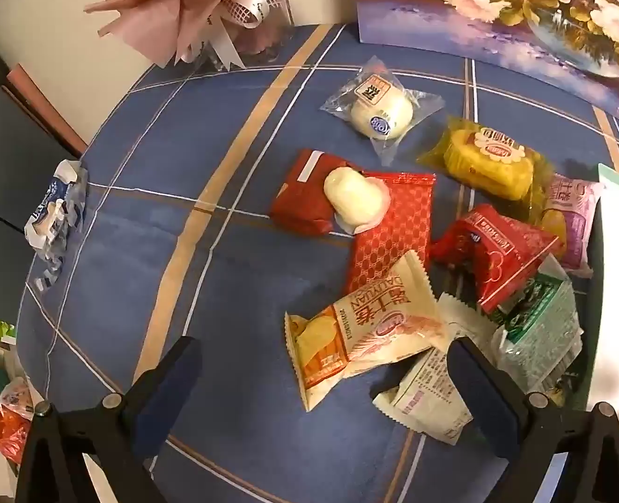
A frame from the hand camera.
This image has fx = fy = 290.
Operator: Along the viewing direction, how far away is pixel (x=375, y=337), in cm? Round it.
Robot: 14 cm
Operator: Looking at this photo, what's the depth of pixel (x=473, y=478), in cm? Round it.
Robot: 13 cm
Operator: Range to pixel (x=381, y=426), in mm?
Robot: 162 mm
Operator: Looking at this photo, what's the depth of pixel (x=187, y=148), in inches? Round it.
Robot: 12 in
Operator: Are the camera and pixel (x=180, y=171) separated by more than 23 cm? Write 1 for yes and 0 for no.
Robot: 1
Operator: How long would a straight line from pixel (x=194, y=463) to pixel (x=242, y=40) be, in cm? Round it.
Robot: 49 cm
